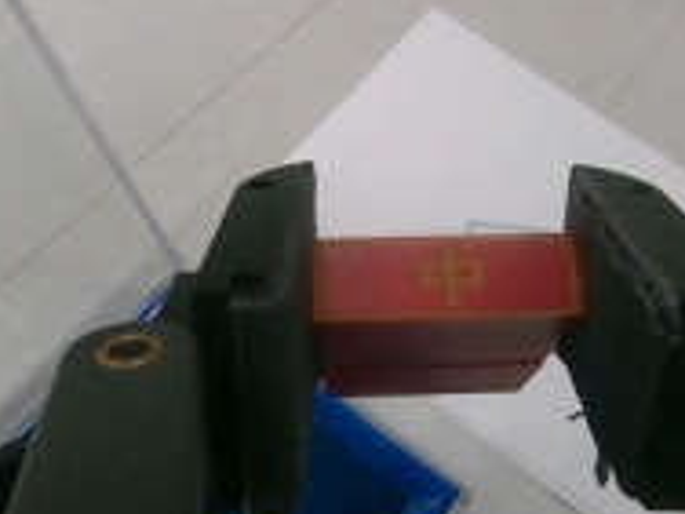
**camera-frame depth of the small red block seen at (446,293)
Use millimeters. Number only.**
100

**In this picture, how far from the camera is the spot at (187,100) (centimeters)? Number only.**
23.2

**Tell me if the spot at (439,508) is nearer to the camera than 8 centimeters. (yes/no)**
No.

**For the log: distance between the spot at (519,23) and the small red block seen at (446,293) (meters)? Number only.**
0.179

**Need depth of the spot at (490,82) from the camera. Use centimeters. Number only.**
24.3

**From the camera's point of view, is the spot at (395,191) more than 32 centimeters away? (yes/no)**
No.

